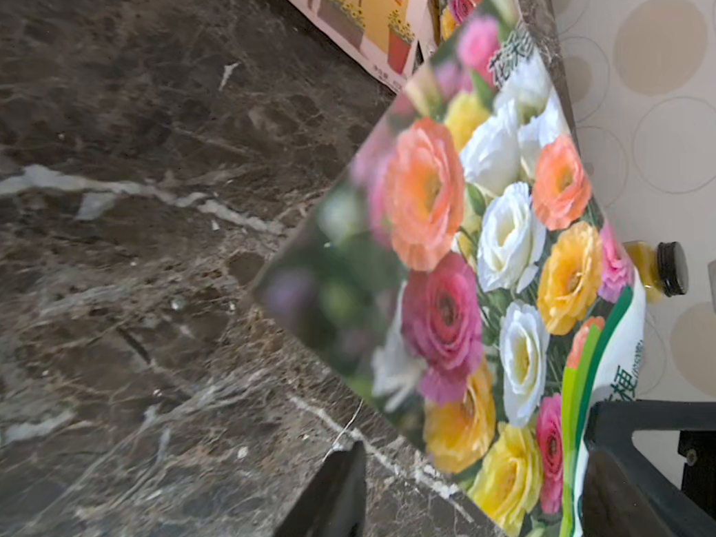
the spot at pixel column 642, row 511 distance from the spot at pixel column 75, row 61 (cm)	21.5
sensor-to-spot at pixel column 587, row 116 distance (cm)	52.9
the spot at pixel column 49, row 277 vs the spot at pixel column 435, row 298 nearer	spot at pixel column 435, row 298
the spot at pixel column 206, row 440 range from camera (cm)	20.6
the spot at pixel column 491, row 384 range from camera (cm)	12.6
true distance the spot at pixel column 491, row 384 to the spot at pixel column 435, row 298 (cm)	3.3
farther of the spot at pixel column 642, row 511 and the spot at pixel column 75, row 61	spot at pixel column 75, row 61
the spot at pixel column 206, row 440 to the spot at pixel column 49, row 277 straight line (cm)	7.8
